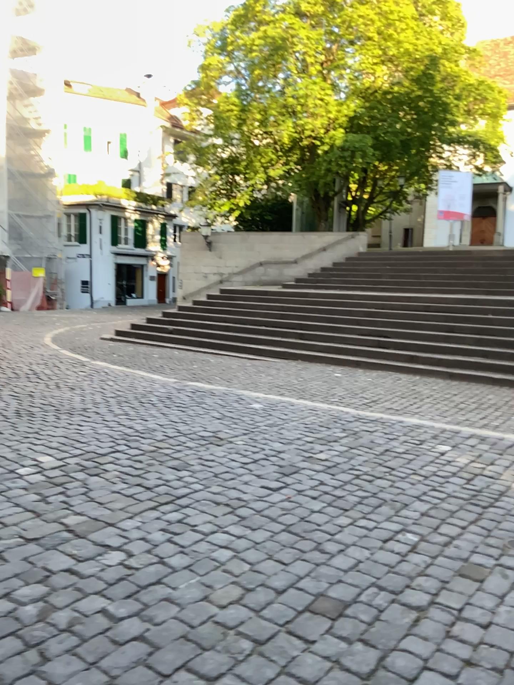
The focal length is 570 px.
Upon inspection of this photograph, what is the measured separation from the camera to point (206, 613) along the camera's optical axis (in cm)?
223

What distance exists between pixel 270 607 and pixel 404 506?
1.50 metres

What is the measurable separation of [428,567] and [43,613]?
5.61 ft

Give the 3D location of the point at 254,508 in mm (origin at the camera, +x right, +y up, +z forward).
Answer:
(-10, -1022, 3355)

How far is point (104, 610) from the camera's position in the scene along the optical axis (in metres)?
2.21

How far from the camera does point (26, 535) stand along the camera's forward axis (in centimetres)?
289

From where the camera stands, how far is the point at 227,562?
8.73 feet

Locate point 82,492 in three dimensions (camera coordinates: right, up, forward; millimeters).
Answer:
(-1073, -977, 3535)

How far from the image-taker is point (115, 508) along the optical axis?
328 centimetres

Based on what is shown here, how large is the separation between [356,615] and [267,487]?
1.55 metres

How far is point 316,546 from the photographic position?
2.88 meters

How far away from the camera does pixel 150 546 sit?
281 centimetres

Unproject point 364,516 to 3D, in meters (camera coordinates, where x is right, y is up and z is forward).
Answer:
(0.63, -1.05, 3.31)

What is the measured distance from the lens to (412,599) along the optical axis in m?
2.38

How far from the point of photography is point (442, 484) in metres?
3.97
